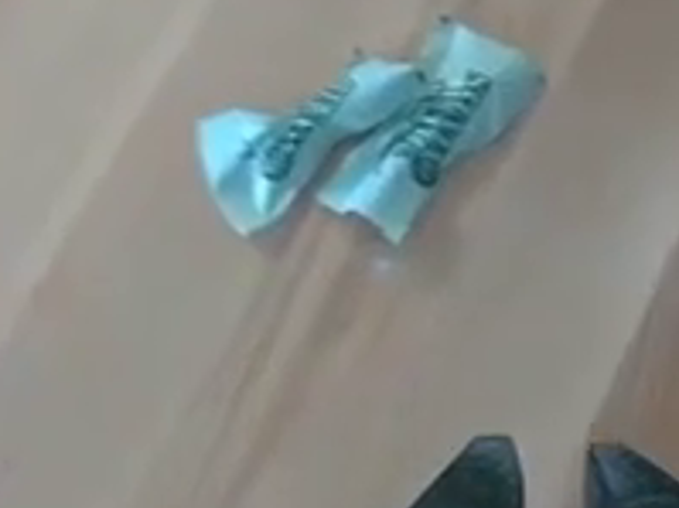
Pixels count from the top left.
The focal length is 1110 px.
Where along the depth axis is point [226, 49], counting from the camera?
Options: 292 mm | 93 mm | 165 mm
Answer: 292 mm
What's the depth to point [564, 479]?
Options: 401 mm | 256 mm
Answer: 256 mm
How far back from the lens is point [168, 11]?
Options: 200 mm | 135 mm | 296 mm
Answer: 296 mm
What's the as-the-crow-flies distance from point [226, 49] to point [458, 240]?
Options: 78 mm | 147 mm
Answer: 78 mm
